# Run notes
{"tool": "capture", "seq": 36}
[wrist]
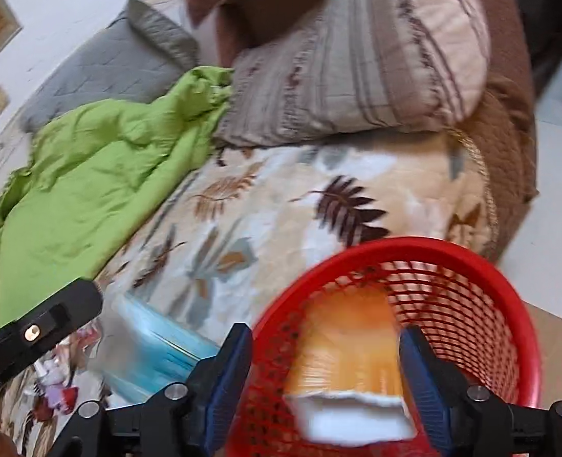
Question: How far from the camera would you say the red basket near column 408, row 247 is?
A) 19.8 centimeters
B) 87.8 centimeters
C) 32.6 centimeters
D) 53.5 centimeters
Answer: A

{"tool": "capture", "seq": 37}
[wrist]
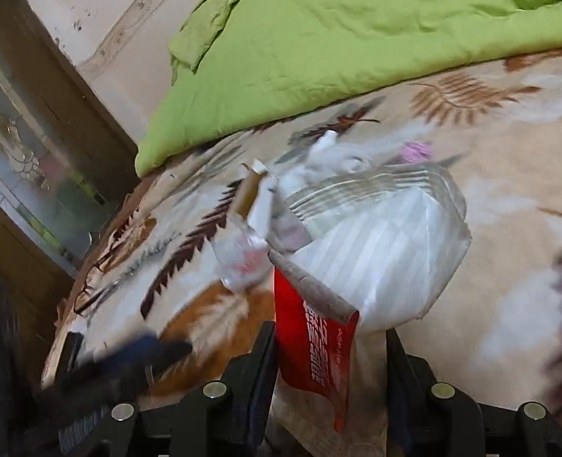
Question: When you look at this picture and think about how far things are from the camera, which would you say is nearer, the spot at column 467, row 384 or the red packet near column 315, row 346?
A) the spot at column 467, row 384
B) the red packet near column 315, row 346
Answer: B

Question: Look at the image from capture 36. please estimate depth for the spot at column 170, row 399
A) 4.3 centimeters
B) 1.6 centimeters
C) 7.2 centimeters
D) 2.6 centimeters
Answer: C

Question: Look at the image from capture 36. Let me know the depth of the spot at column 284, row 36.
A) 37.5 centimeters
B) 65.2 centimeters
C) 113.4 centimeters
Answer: B

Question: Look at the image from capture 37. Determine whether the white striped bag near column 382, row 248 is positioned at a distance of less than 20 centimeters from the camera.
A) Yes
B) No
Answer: A

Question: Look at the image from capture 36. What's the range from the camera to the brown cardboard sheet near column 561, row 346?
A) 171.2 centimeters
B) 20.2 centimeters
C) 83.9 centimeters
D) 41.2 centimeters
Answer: B

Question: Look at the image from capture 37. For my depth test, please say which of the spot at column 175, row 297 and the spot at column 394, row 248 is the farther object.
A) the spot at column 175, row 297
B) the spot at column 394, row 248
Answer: A

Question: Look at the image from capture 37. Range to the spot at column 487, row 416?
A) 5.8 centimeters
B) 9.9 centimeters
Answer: A

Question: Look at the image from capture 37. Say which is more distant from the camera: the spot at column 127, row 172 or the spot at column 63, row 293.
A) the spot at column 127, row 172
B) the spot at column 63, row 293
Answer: A

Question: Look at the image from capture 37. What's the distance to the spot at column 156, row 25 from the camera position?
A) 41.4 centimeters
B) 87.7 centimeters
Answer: B

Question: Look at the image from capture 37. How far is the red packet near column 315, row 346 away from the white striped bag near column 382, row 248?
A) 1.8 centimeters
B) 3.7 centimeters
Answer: B

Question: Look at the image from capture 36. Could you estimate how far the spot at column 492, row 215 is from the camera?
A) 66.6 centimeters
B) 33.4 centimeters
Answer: B

